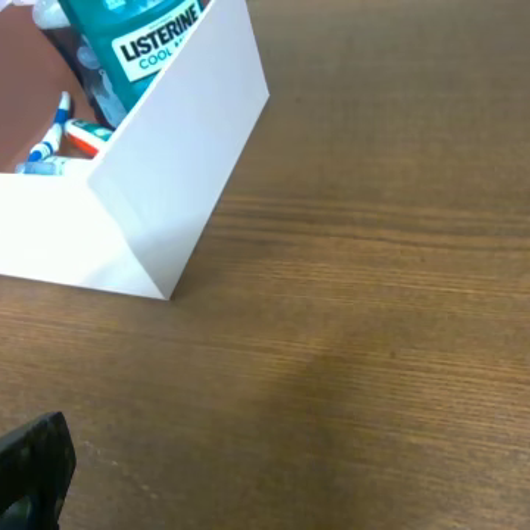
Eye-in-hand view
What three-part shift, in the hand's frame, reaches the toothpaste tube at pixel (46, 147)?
Left by 7.0 in / up by 0.3 in / forward by 10.1 in
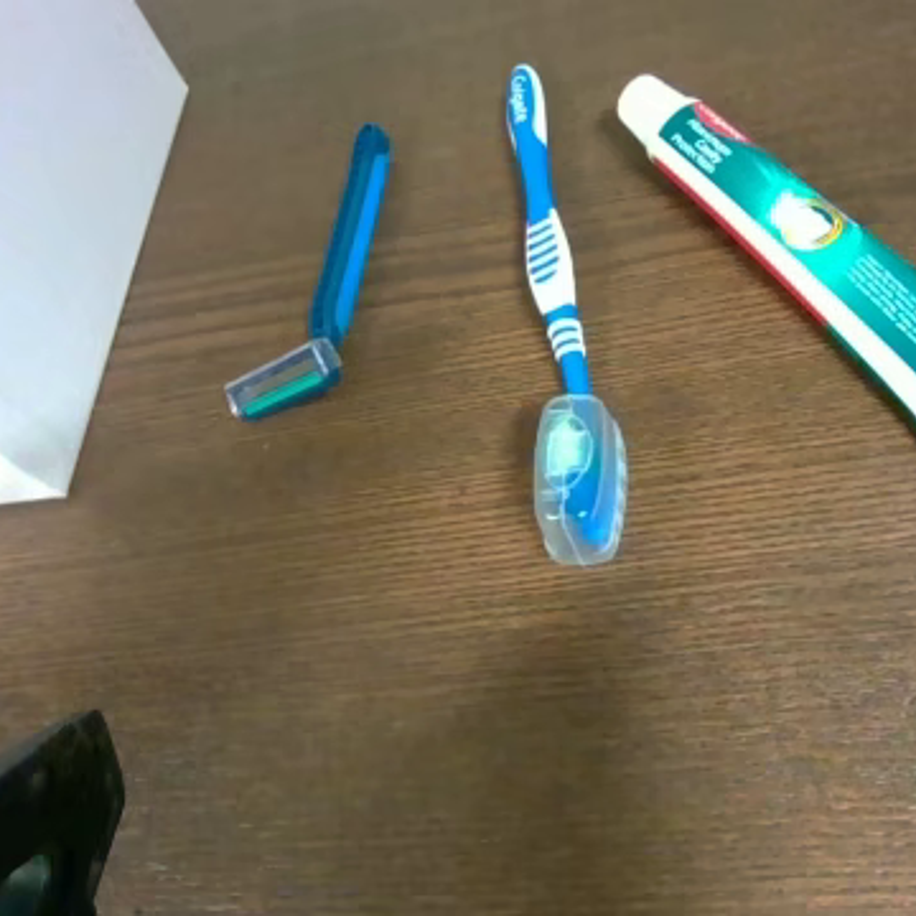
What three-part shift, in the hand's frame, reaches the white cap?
Right by 1.5 in / up by 2.6 in / forward by 7.6 in
